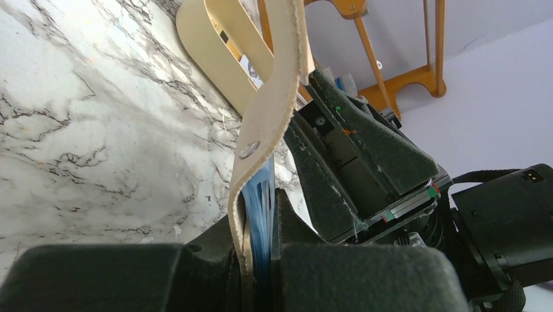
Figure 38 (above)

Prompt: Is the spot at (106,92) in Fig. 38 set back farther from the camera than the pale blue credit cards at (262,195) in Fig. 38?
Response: yes

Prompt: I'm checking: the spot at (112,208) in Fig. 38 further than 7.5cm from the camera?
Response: yes

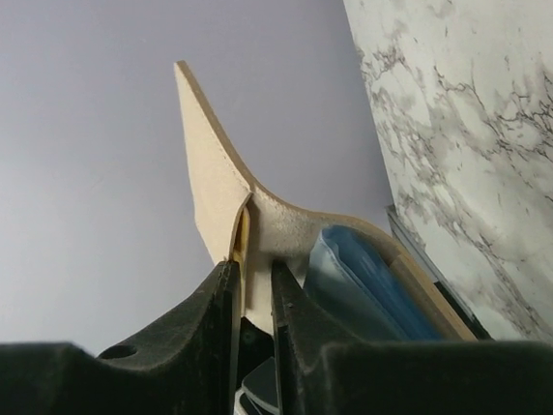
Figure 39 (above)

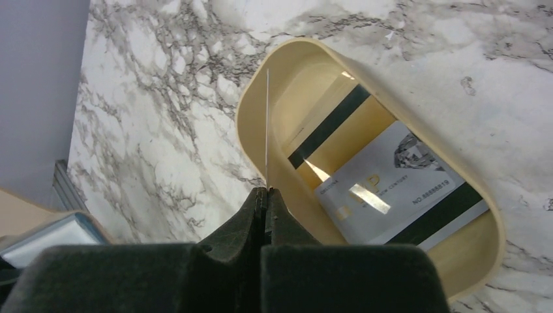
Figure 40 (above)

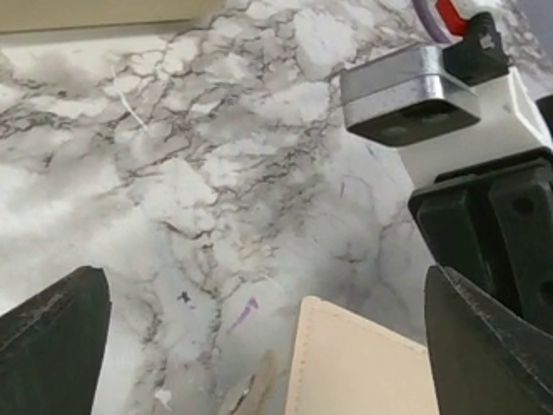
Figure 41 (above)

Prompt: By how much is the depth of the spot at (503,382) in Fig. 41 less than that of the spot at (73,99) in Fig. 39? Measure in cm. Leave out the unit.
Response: 48.6

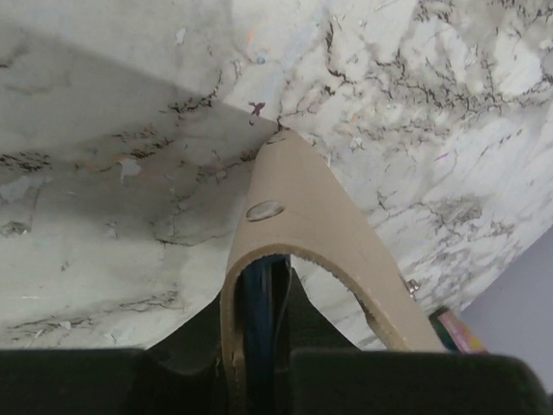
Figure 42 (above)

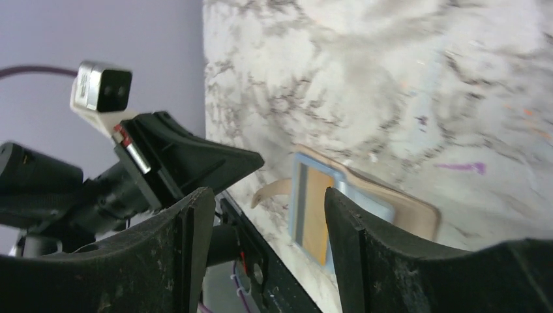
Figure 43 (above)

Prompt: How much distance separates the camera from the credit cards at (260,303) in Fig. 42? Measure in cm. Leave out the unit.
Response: 9.3

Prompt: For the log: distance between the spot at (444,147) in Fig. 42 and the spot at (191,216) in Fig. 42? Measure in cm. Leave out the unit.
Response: 15.6

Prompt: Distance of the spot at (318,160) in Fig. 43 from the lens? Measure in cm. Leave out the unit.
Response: 26.2

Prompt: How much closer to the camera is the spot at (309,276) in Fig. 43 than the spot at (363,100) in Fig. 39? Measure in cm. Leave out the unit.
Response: 28.4

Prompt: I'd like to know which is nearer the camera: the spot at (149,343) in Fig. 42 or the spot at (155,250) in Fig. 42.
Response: spot at (155,250) in Fig. 42

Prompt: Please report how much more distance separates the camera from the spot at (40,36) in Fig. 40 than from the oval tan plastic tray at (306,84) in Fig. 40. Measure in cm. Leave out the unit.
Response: 27.5

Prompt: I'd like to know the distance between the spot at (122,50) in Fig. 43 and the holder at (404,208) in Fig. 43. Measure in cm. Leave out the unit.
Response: 59.9

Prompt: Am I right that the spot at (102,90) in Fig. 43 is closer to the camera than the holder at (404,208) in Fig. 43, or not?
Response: no

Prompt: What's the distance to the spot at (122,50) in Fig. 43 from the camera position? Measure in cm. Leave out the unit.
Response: 56.0

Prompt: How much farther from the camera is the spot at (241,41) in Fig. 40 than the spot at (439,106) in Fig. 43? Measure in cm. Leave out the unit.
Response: 12.4

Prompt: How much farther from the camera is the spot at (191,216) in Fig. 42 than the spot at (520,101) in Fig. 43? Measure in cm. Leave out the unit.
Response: 4.0

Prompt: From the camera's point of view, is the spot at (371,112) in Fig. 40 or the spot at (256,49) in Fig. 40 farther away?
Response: spot at (256,49) in Fig. 40

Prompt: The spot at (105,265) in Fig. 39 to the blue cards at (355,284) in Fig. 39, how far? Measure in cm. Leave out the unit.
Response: 63.1

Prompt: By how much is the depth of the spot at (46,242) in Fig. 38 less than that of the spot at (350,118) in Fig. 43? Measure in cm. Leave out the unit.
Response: 8.3

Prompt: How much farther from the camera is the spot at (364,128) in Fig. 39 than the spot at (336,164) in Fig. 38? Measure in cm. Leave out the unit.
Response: 46.2

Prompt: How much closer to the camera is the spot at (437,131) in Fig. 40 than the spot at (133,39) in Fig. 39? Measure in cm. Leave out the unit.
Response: 37.3

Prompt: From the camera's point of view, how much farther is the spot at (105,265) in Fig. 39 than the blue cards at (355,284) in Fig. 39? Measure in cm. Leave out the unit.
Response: 55.3

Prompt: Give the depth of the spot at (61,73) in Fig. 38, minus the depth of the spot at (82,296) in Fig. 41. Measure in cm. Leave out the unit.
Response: 3.8

